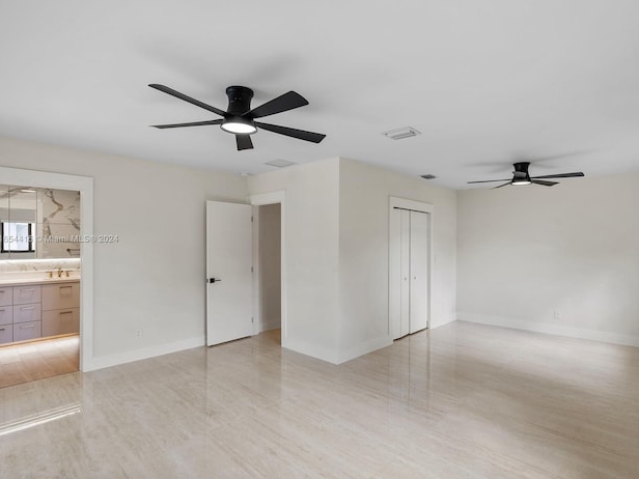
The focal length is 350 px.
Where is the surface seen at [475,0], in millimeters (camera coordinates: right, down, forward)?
(672, -1029, 1517)

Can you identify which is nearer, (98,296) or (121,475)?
(121,475)

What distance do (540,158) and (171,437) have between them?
15.8 feet

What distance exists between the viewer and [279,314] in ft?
20.0

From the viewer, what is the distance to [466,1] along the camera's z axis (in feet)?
5.00

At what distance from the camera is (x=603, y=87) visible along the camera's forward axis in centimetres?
234

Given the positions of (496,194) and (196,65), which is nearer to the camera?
(196,65)

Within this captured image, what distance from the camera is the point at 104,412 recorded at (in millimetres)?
3024

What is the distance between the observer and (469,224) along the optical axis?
6697 mm

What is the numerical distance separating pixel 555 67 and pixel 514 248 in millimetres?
4679

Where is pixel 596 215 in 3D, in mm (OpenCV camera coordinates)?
(4217, -371, 5369)

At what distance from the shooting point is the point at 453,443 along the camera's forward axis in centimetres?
261

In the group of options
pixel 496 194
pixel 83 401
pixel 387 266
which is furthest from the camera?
pixel 496 194

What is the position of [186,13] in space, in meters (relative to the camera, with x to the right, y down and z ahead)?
(-0.61, -1.04, 1.62)

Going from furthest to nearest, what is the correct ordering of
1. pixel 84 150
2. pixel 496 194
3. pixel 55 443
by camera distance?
pixel 496 194, pixel 84 150, pixel 55 443

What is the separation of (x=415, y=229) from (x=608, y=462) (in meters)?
3.73

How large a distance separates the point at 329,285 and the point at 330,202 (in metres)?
1.03

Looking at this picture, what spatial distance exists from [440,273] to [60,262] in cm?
649

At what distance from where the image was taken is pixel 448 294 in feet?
21.7

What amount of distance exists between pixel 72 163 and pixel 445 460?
15.0ft

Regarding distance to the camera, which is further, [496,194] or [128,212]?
[496,194]

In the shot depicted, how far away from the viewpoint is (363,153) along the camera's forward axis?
4.12m

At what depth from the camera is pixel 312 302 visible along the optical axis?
15.0 feet
